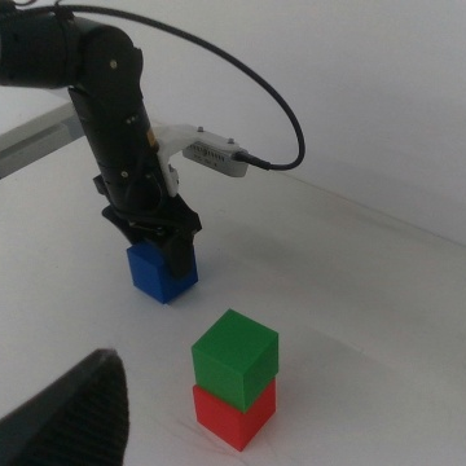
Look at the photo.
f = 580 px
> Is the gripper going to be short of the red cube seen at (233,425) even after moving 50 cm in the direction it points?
Nope
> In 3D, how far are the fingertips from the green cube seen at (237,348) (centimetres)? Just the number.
33.7
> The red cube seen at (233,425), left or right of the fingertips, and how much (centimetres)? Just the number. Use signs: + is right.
-4.3
